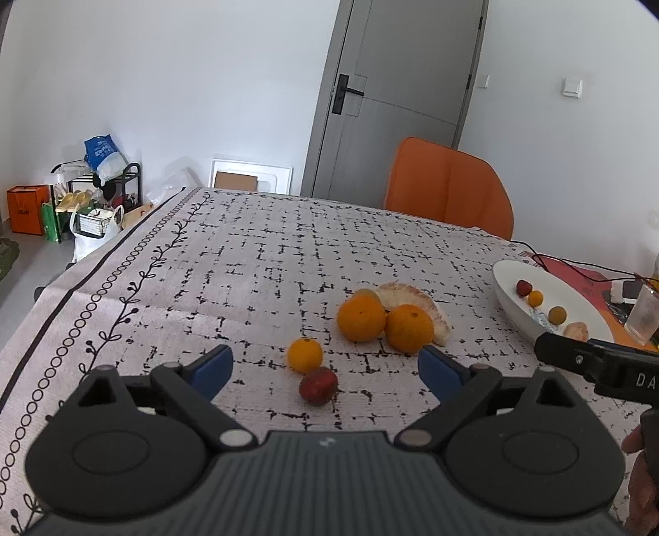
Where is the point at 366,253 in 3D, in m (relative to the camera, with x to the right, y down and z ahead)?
(0.049, -0.028, 0.385)

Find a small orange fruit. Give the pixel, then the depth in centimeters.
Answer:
[305, 354], 20.2 centimeters

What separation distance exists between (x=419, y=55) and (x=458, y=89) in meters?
0.320

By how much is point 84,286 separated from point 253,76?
158.5 cm

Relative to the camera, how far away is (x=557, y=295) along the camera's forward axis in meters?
0.369

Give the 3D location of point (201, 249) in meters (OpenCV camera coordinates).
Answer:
(-0.142, -0.030, 0.324)

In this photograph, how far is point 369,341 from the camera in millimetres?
243

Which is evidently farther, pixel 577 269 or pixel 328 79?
pixel 328 79

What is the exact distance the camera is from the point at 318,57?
52.97 inches

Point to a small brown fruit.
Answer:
(364, 293)

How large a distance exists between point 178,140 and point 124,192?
0.430 m

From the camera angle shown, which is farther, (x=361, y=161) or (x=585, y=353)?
(x=361, y=161)

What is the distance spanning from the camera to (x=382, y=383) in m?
0.214

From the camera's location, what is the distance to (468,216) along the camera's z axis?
0.874 metres

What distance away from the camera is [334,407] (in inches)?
7.40

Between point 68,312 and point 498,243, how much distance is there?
69.8cm

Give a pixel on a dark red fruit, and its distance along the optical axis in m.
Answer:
[318, 385], 0.179 m

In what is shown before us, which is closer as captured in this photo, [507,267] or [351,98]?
[507,267]

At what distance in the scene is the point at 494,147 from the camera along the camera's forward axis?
1314mm

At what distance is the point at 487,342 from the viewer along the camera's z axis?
0.277 m

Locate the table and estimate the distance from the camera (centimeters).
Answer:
(255, 264), 31.2 centimeters
